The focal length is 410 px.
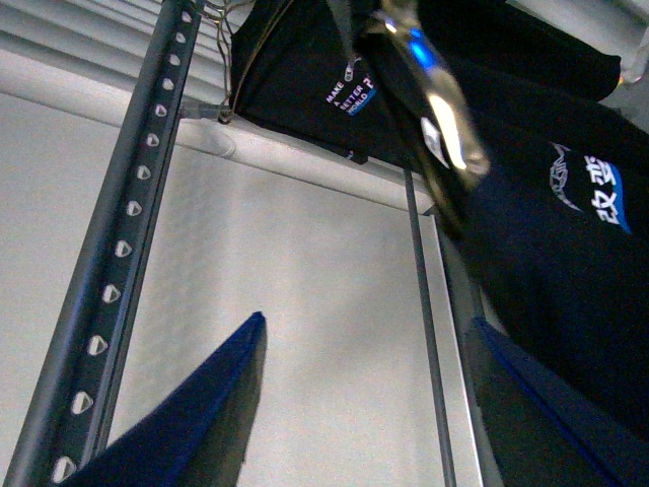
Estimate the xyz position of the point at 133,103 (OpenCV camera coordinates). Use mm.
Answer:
(-263, -200, 555)

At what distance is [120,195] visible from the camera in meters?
0.473

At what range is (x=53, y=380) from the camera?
0.347 meters

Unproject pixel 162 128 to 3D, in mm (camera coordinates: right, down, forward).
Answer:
(-230, -172, 574)

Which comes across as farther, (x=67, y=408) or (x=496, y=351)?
(x=67, y=408)

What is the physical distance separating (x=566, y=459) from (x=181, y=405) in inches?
2.58

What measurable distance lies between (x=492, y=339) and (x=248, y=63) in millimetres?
726

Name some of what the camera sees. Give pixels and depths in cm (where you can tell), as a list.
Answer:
- rail (123, 249): 45.5 cm
- shirt (568, 255)

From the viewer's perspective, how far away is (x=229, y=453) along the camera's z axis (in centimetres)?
7.8

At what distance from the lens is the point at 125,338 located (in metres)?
0.418

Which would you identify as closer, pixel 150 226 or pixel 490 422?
pixel 490 422

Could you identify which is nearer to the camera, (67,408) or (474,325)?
(474,325)

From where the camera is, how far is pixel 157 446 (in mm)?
60

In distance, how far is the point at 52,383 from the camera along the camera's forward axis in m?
0.346

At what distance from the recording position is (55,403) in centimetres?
34.0

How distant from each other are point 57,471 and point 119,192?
28.7cm

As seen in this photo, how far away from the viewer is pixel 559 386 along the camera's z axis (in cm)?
7.6

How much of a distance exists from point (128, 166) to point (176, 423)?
0.501 meters
